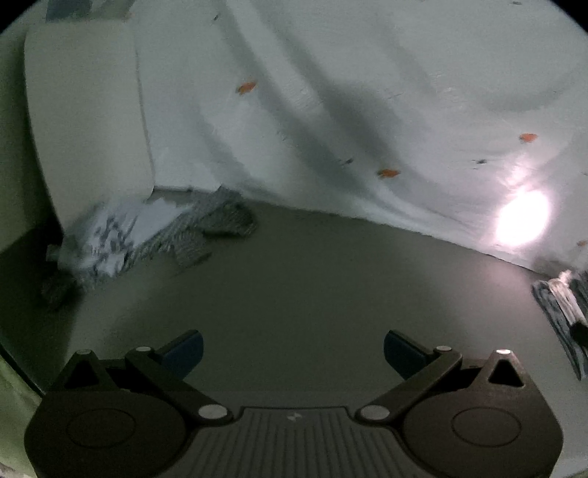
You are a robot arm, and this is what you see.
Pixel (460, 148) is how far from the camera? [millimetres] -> 509
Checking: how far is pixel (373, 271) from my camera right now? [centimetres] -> 56.1
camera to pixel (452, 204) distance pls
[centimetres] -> 60.4
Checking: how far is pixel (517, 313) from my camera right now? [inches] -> 19.6
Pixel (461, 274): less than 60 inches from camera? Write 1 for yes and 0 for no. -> 1
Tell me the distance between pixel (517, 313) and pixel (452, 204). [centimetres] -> 33.1
